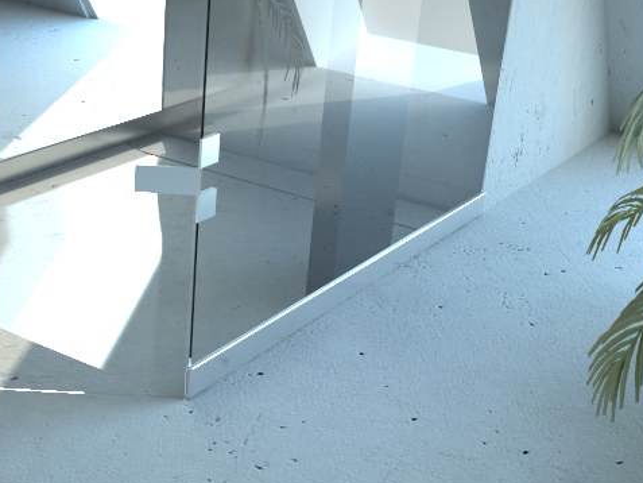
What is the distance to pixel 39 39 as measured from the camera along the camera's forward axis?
179 centimetres

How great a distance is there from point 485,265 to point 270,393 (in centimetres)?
82

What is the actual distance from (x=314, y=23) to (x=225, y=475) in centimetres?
79

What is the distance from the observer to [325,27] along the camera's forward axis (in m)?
2.12

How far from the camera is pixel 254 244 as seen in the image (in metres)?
2.10

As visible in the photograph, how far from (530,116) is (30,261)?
165 centimetres

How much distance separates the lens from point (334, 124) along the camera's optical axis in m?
2.25

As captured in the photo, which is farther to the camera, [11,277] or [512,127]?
[512,127]

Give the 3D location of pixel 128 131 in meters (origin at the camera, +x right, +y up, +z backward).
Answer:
(-0.30, 0.17, -1.86)

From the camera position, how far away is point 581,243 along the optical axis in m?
2.92

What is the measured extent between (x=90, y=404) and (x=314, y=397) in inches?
15.4

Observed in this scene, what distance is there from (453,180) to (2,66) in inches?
51.4

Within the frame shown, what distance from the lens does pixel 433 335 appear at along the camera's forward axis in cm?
237

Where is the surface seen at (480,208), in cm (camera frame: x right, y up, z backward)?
(39, 8, -302)

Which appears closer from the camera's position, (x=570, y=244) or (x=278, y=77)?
(x=278, y=77)

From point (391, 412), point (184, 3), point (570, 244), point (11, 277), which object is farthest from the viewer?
point (570, 244)

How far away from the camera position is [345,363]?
2224 millimetres

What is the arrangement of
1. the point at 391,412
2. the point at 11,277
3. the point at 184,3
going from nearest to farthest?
the point at 184,3 → the point at 11,277 → the point at 391,412

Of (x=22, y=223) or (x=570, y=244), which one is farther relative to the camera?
(x=570, y=244)

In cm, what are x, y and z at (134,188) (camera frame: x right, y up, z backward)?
(-30, 8, -189)

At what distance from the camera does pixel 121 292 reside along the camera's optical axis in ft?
6.43

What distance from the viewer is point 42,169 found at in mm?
1870

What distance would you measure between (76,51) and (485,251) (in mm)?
1297
